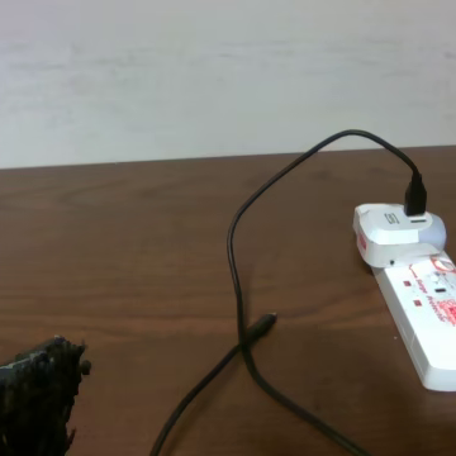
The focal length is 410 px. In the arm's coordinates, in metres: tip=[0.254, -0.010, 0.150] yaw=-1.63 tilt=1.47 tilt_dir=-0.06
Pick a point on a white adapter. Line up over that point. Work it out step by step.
White adapter: at (445, 322)
Spot straight below the gripper: below the image
Gap right in the image ≈ 0.113 m
Gap up in the image ≈ 0.150 m
Image right, in the arm's axes = (cos(yaw), sin(yaw)) = (cos(-1.63), sin(-1.63)) = (-0.059, -0.998)
Image up, in the arm's axes = (-sin(yaw), cos(yaw)) = (0.998, -0.059)
Move = gap right × image right + gap up × image up = 0.113 × (-0.059, -0.998) + 0.150 × (0.998, -0.059) = (0.143, -0.122) m
Target = tip + move = (0.254, -0.010) + (0.143, -0.122) = (0.397, -0.132) m
Distance to move = √(0.143² + (-0.122)²) = 0.188 m
Lined up before the move (within 0.02 m)? 0.188 ≥ 0.02, so no
